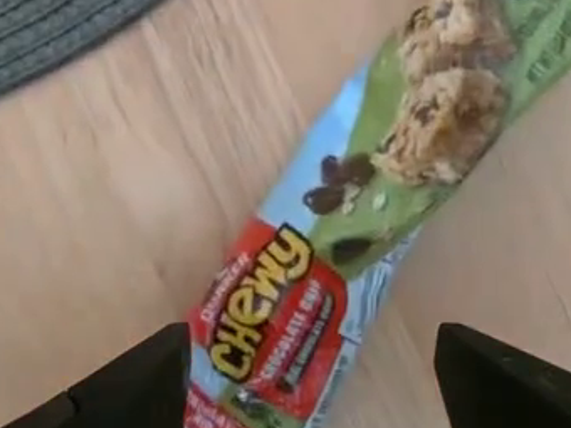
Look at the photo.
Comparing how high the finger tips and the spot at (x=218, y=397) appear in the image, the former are higher.
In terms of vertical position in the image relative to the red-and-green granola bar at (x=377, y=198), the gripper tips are further down.
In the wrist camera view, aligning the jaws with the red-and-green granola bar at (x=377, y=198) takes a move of 0.5 inches right and 1.1 inches up.
